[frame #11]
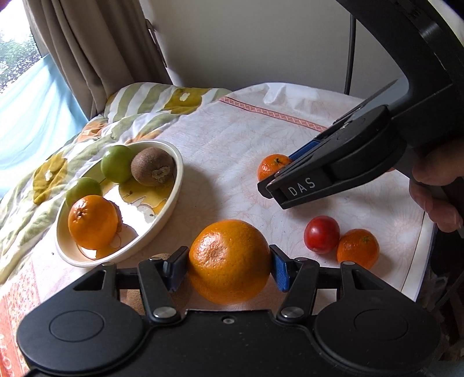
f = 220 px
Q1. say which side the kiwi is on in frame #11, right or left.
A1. left

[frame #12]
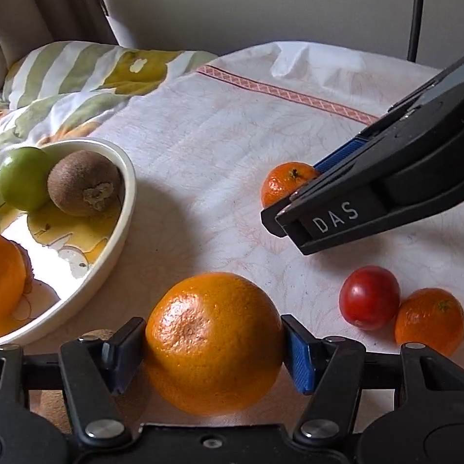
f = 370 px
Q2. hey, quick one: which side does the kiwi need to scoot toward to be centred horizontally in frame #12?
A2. right

